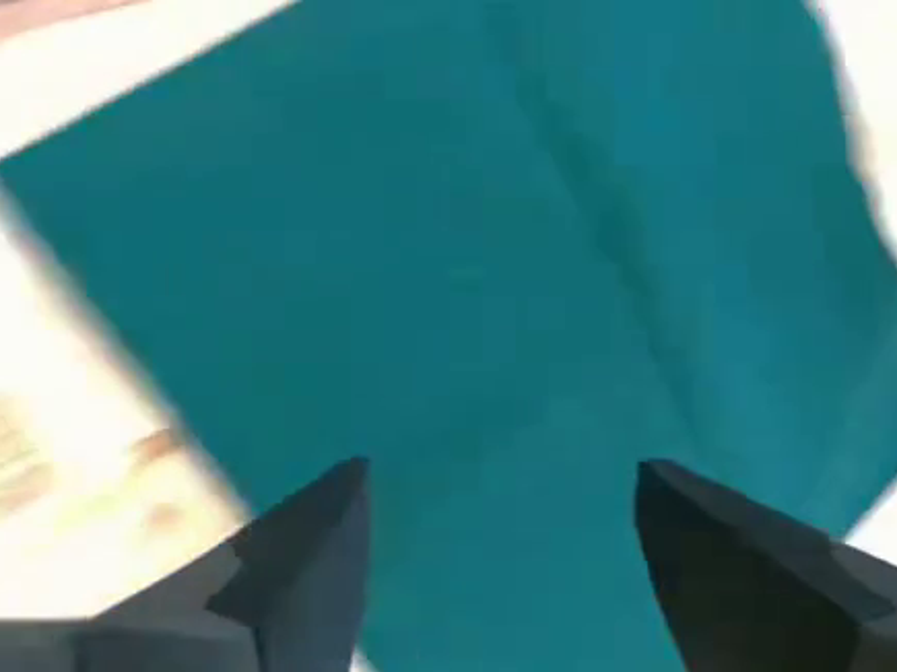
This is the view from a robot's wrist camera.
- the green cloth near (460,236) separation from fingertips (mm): 79
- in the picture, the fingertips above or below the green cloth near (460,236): below
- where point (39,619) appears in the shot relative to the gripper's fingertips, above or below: below
